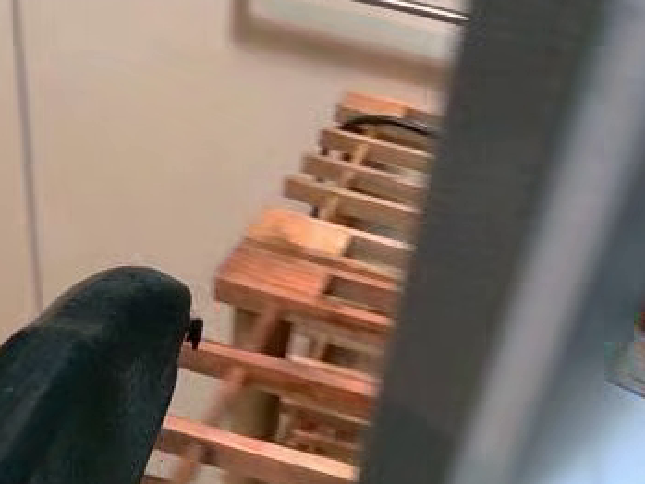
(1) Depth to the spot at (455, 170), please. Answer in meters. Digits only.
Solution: 0.150
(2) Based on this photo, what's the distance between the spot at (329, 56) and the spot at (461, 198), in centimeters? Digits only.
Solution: 45.4
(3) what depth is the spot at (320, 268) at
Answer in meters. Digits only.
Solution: 0.392
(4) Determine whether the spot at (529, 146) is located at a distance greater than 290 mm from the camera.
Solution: No
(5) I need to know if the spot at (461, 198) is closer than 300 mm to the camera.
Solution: Yes
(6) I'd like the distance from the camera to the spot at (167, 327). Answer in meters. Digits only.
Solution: 0.097
